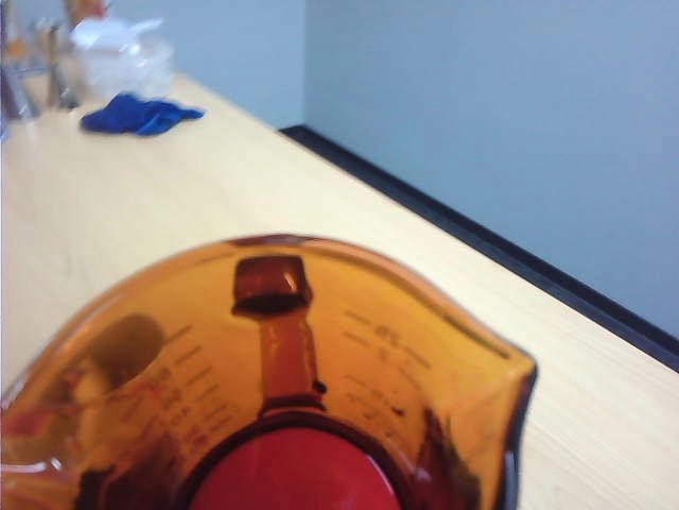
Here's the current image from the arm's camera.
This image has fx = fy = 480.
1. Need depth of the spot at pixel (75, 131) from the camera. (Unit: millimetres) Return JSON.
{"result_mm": 727}
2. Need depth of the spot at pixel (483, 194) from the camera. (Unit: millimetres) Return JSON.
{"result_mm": 1847}
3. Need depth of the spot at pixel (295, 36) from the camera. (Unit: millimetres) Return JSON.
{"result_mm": 2246}
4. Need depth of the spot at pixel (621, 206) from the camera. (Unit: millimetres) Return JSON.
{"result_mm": 1467}
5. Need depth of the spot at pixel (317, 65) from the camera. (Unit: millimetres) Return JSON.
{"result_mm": 2296}
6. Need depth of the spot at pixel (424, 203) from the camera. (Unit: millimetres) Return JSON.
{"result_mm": 2102}
